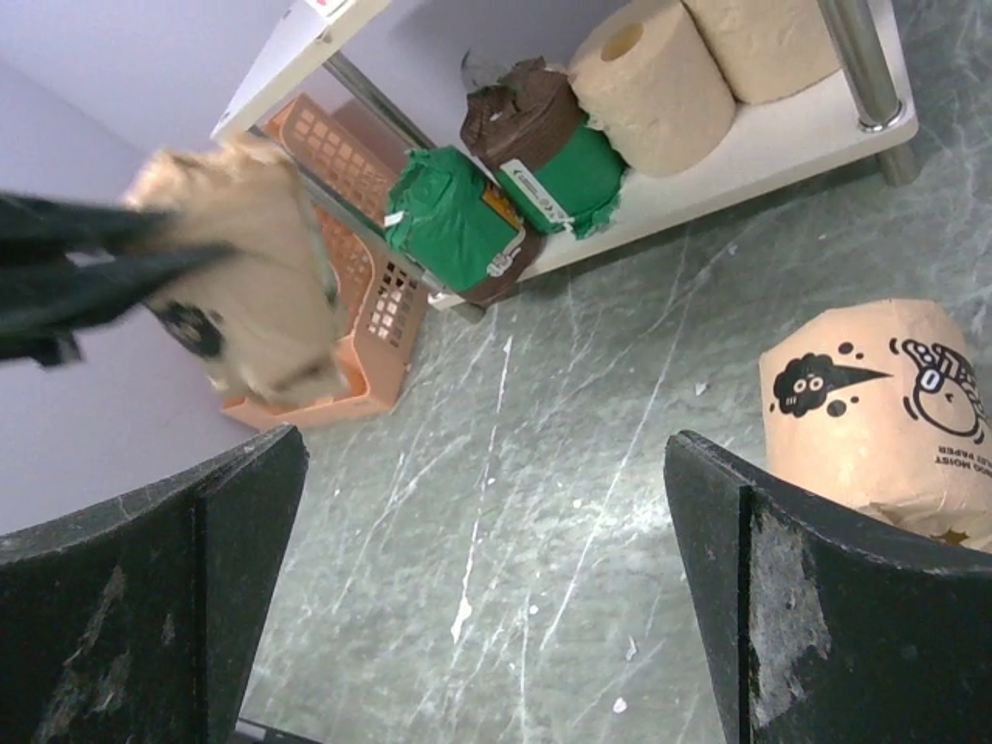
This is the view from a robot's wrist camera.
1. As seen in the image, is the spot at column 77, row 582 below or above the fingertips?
Below
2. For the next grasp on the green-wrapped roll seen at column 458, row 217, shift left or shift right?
Left
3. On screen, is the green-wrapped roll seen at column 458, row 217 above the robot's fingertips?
Yes
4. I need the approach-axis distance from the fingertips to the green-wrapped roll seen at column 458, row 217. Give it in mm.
386 millimetres
